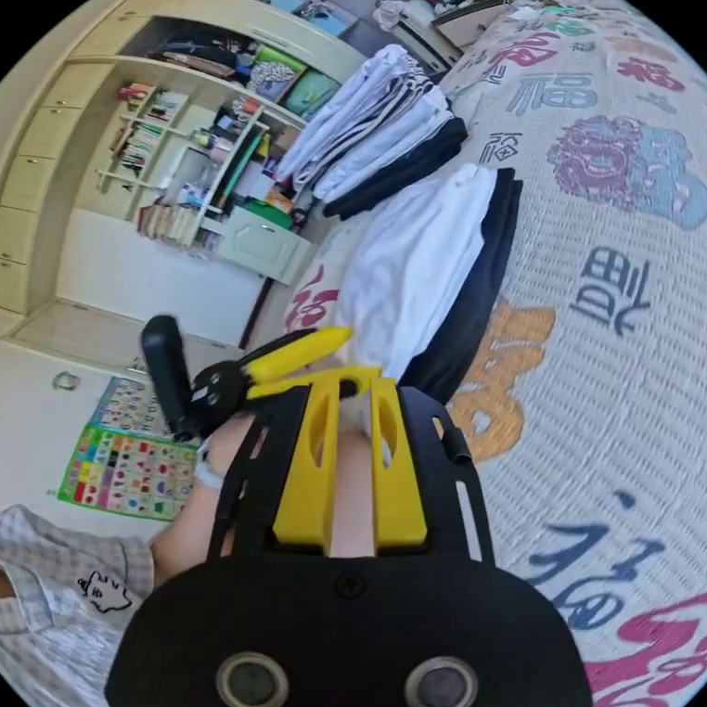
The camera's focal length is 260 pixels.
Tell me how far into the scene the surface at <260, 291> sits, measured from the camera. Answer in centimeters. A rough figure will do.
261cm.
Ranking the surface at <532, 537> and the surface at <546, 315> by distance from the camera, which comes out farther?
The surface at <546, 315>.
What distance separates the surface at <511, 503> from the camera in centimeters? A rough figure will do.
10cm.
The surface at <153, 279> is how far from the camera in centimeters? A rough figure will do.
201cm.
